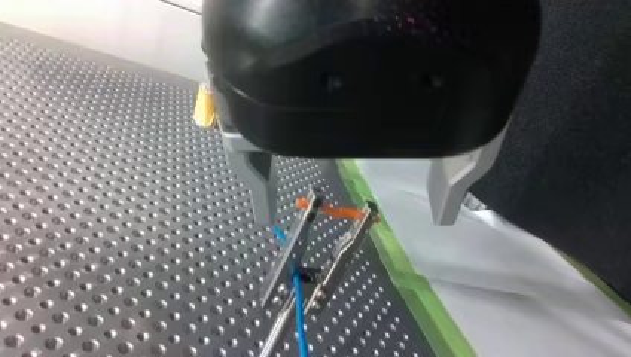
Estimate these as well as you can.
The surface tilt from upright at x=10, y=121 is 90 degrees.
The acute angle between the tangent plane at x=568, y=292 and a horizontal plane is 1 degree.
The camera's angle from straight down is 67 degrees.
